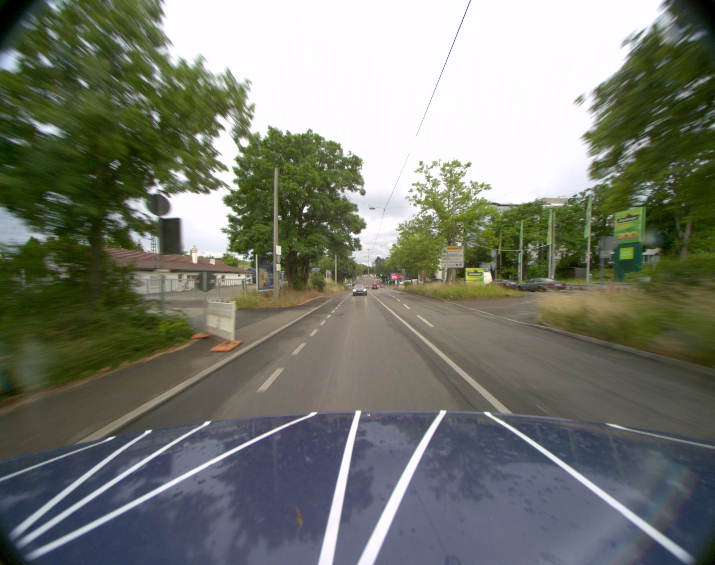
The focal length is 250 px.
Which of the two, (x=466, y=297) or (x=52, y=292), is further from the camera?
(x=466, y=297)

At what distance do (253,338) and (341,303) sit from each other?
1278cm

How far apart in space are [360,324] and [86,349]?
727 centimetres

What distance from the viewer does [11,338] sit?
13.7 feet

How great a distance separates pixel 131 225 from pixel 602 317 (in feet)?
43.0

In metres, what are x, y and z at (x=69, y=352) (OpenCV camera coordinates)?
(-5.41, 1.25, 4.70)

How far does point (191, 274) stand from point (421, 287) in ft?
96.7

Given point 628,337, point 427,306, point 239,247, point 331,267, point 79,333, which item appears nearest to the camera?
point 79,333

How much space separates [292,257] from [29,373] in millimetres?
20172

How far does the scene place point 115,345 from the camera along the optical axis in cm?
506

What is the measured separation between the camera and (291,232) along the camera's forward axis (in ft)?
65.3

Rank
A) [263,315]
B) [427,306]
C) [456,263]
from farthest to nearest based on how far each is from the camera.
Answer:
[456,263] > [427,306] > [263,315]

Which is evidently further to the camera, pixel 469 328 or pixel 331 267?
pixel 331 267

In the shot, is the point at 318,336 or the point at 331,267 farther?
the point at 331,267

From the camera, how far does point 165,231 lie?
684 centimetres

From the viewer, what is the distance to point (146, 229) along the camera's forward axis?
8125 mm

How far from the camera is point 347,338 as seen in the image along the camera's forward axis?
7582 millimetres

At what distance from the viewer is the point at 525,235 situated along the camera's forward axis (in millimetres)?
35794

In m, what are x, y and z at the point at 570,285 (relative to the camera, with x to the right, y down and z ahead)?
(21.49, 0.04, 25.55)

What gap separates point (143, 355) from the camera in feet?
17.7

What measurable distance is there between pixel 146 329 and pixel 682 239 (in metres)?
52.4

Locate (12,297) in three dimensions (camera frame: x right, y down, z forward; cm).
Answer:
(-810, 29, 588)

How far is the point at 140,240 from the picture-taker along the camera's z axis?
7761mm
